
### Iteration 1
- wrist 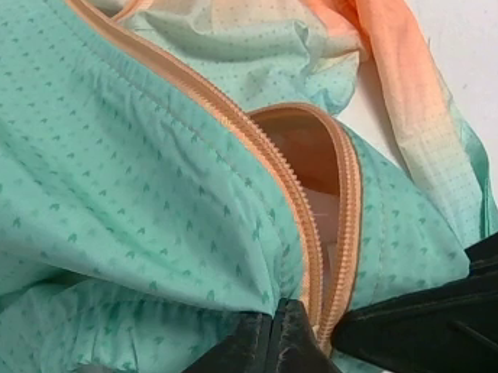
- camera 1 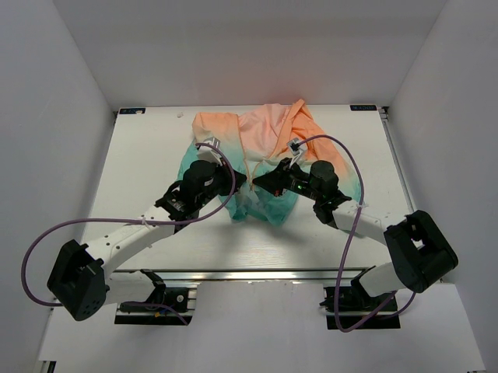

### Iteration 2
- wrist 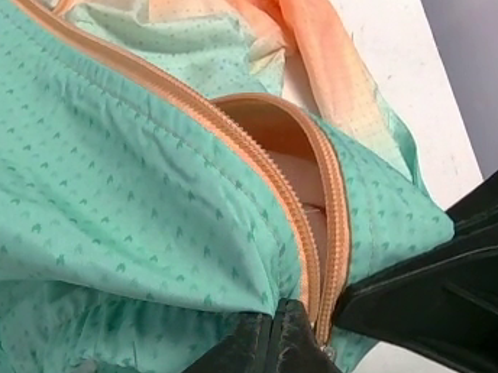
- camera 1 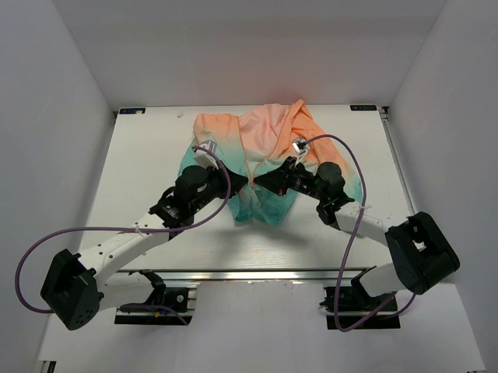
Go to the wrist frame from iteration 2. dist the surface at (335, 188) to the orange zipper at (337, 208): 0.006 m.
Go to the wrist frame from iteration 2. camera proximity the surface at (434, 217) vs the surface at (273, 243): The surface at (273, 243).
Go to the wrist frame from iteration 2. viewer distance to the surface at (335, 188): 0.164 m.
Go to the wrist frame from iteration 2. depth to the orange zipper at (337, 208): 0.161 m.
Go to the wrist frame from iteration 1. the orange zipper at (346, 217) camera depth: 0.163 m.
